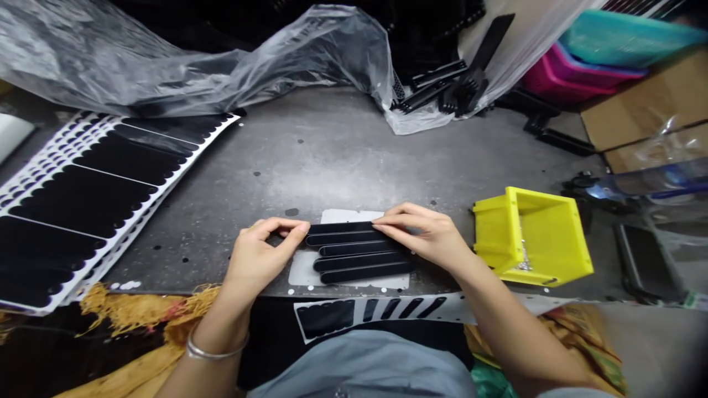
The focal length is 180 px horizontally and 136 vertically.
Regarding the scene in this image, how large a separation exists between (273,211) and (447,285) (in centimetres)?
32.2

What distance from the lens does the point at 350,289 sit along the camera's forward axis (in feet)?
0.86

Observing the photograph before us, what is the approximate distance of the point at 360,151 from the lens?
13.63 inches

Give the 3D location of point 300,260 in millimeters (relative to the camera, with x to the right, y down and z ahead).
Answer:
(-70, 120, 264)

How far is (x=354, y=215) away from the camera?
29.9 centimetres

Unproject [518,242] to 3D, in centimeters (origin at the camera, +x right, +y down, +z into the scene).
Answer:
(23.1, 7.6, 23.7)

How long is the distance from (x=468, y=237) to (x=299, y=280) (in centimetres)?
30.0

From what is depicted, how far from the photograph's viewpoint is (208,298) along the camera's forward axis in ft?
0.69

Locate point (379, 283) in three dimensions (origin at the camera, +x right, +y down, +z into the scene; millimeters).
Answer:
(49, 168, 268)

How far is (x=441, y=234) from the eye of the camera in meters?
0.20

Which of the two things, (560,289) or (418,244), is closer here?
(418,244)

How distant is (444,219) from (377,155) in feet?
0.69

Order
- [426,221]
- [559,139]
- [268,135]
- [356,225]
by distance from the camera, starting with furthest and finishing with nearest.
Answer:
[559,139] → [268,135] → [356,225] → [426,221]

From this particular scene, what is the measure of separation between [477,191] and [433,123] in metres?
0.21

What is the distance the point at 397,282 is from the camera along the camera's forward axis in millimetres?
273

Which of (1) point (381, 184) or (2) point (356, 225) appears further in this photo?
(1) point (381, 184)

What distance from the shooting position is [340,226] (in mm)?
292

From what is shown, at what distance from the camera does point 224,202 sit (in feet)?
0.92

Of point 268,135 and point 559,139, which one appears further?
point 559,139

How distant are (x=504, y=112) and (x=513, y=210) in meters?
0.40

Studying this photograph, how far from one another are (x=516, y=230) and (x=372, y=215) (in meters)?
0.20

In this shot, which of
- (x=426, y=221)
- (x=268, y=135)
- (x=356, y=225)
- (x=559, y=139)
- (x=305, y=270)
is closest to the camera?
(x=426, y=221)

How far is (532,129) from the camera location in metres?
0.43
